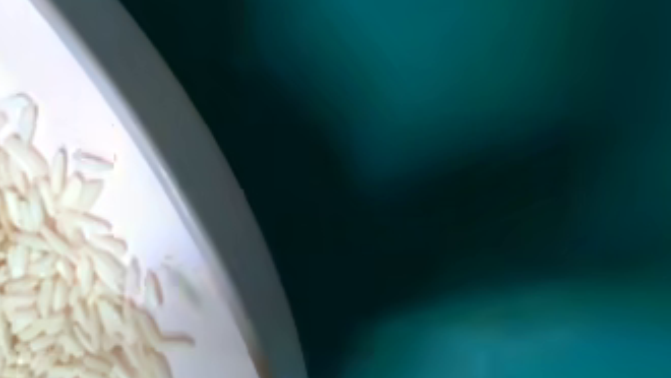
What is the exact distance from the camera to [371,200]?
0.103m

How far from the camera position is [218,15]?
3.93 inches

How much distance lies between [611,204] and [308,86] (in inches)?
1.80

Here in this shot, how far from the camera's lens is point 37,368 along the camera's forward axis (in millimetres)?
113

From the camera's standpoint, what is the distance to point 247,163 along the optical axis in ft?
0.355

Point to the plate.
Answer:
(147, 169)

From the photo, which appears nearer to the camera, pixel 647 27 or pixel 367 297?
pixel 647 27

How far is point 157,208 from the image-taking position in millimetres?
94

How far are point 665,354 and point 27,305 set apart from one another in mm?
101

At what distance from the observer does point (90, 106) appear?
9.2cm

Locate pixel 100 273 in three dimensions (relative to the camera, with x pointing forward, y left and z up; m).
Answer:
(0.102, 0.037, -0.013)

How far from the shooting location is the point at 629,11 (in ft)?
0.267

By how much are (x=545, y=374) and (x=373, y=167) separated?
0.140 ft

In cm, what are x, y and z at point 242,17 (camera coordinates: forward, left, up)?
(9.9, 1.4, 2.5)

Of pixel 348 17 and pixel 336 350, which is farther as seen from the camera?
pixel 336 350

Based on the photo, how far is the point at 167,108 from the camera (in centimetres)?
7.8

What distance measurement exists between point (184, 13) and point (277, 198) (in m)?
0.032
